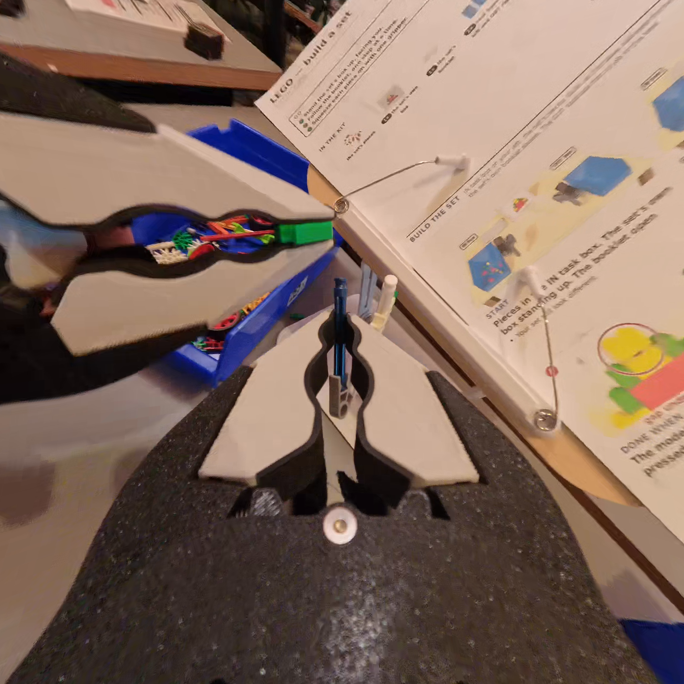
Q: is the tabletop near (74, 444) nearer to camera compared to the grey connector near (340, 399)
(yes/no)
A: No
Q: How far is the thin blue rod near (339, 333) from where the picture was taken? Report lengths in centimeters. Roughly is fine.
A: 13 centimeters or so.
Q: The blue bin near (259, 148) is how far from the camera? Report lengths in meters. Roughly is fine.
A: The camera is 0.39 meters from the blue bin near (259, 148).
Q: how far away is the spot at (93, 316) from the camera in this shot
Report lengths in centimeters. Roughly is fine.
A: 9 centimeters.
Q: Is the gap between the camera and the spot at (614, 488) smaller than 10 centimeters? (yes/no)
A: No
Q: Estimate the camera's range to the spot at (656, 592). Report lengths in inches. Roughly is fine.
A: Close to 12 inches.
